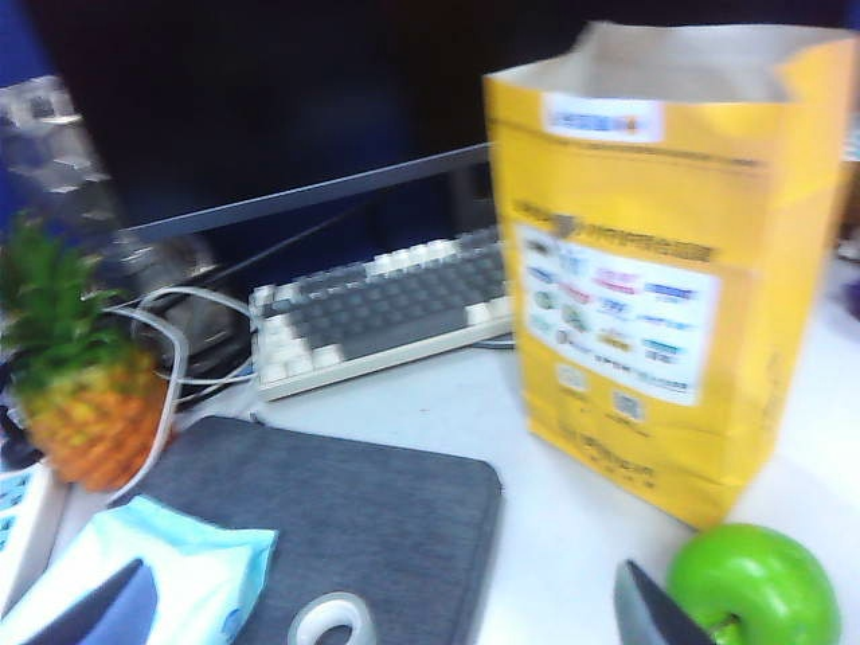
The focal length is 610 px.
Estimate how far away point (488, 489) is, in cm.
42.0
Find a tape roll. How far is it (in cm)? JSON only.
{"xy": [332, 610], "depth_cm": 35.1}
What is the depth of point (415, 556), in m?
0.39
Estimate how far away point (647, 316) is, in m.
0.32
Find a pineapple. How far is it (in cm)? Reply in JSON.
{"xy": [88, 389], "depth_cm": 43.8}
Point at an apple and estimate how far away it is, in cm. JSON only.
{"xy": [745, 581], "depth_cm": 29.2}
